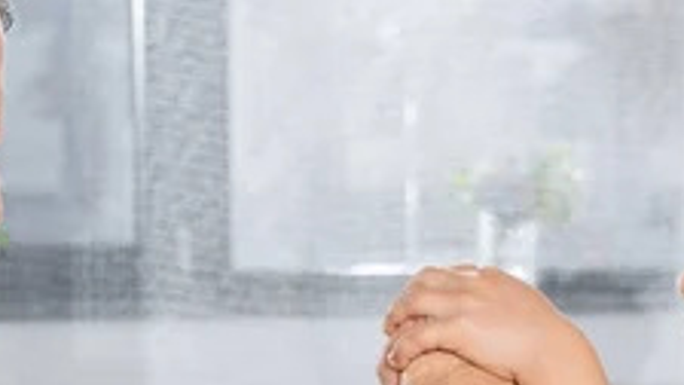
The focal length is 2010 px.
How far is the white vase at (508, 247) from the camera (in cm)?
346.2
